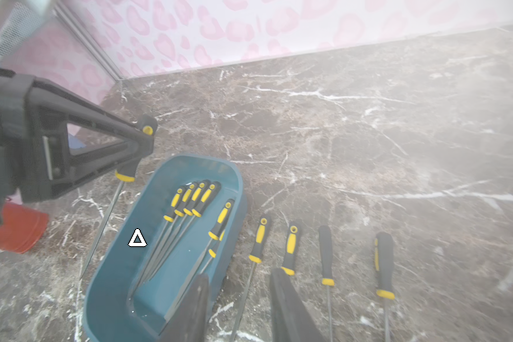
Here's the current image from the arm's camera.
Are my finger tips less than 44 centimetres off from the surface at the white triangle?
yes

